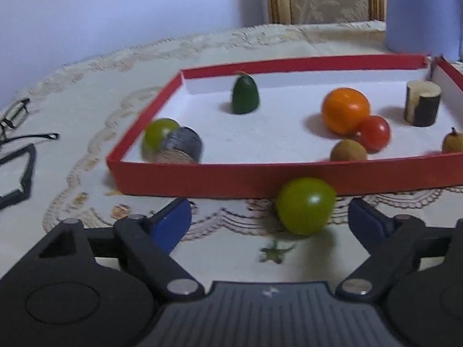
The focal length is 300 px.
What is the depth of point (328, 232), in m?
0.172
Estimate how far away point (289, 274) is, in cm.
14.9
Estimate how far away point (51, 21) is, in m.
0.777
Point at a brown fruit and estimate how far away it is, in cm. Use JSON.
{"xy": [348, 149], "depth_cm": 20.2}
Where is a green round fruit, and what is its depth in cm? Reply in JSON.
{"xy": [158, 130], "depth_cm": 23.8}
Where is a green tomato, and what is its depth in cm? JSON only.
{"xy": [304, 203], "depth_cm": 16.1}
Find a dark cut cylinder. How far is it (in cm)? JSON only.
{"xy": [423, 93], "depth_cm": 24.0}
